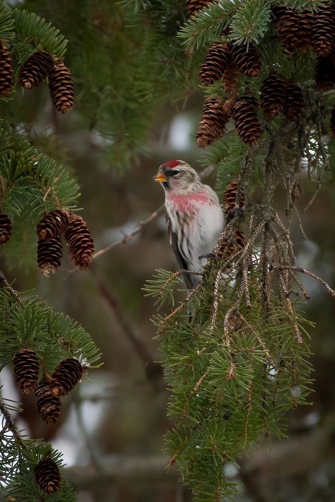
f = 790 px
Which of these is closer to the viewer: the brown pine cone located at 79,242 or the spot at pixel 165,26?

Closer: the brown pine cone located at 79,242

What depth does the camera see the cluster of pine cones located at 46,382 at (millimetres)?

Around 588 millimetres.

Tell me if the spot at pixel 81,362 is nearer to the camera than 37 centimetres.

no

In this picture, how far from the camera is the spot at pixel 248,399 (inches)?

About 22 inches.

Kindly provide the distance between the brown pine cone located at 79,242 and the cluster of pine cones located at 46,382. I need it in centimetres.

~11 centimetres

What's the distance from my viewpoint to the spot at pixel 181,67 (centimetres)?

Roughly 77 centimetres.

